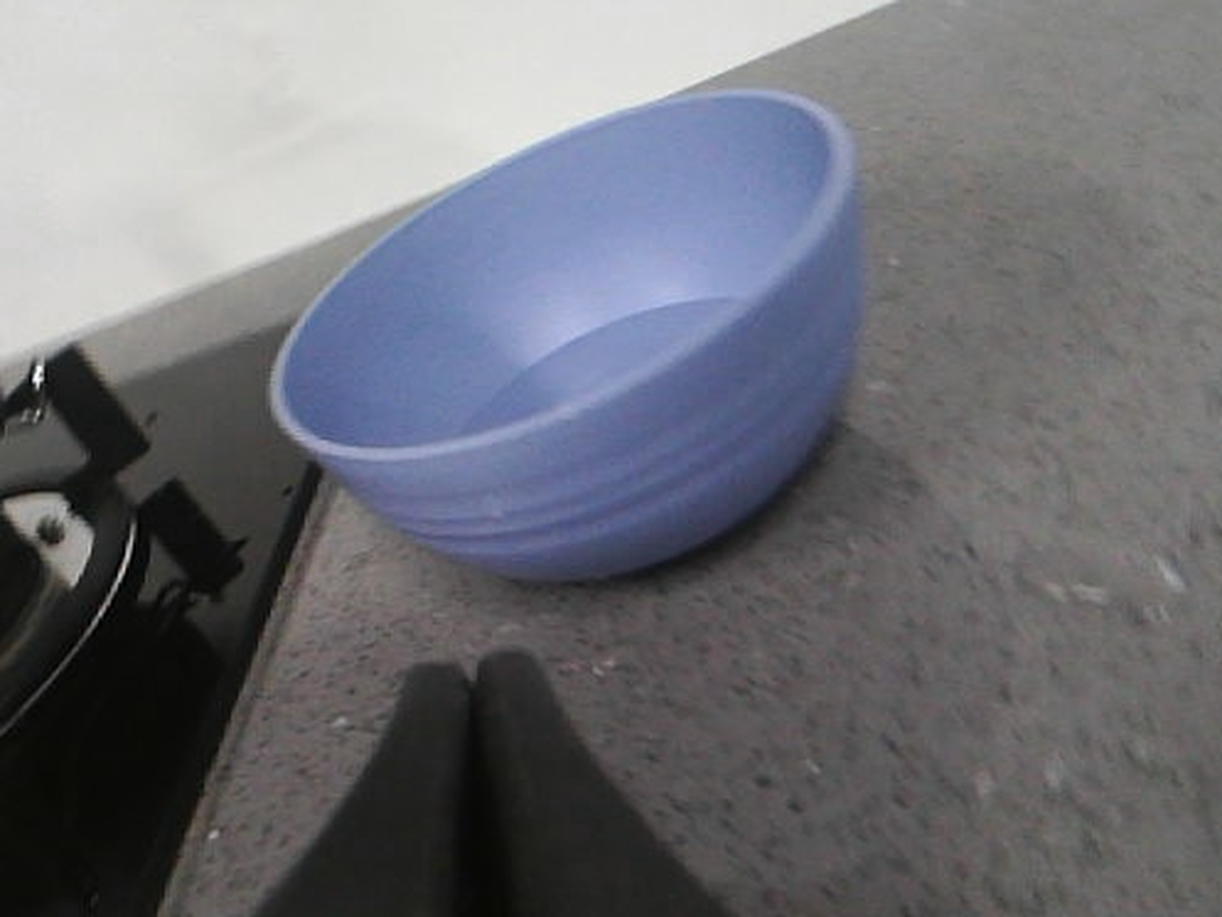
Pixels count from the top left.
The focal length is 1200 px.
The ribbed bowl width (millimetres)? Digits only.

120

